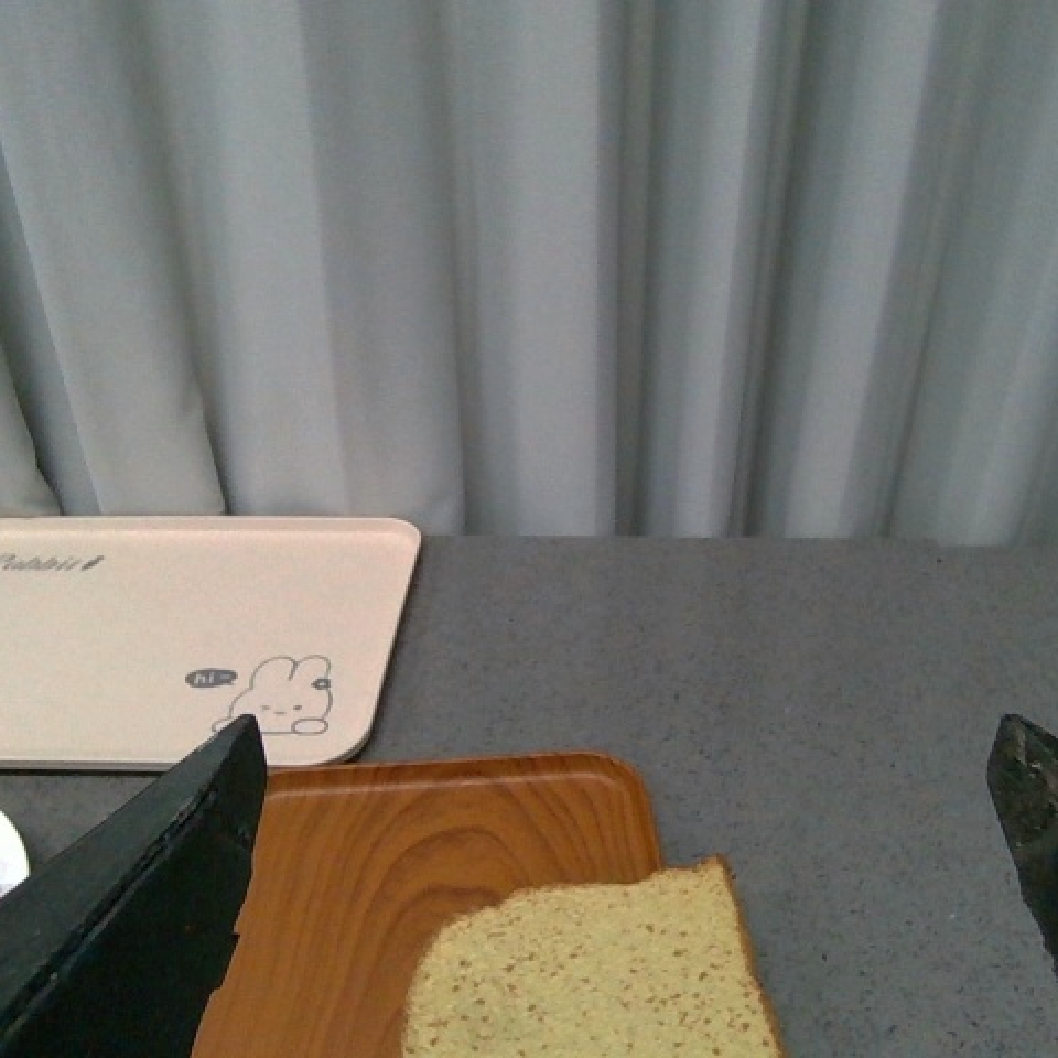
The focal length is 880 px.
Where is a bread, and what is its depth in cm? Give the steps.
Location: (578, 970)
Edges: (424, 957), (752, 957)
Apparent size = 752 − 424 = 328 px
Actual size ≈ 13.5 cm
Depth = focal length × actual size ÷ apparent size = 880 × 13.5 ÷ 328 = 36.2 cm
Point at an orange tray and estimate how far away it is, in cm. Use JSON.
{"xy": [373, 854], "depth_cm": 43.5}
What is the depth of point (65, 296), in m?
0.590
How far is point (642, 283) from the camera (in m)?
0.633
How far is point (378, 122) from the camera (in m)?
0.549
